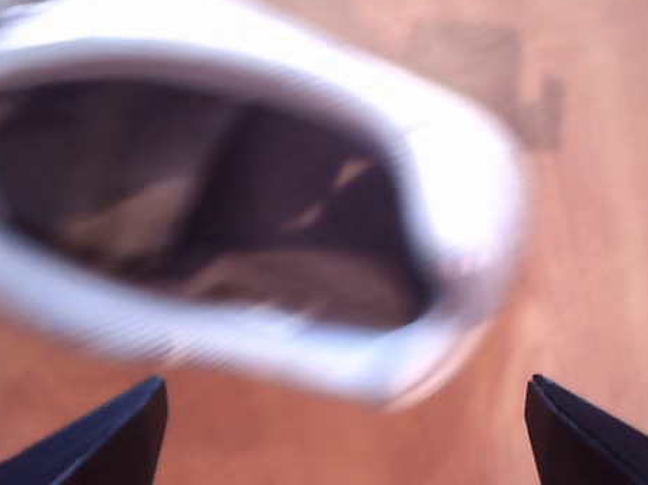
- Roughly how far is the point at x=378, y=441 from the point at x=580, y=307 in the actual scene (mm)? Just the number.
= 87
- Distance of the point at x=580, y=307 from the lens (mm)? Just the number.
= 214
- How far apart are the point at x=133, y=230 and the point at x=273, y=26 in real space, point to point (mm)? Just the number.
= 87
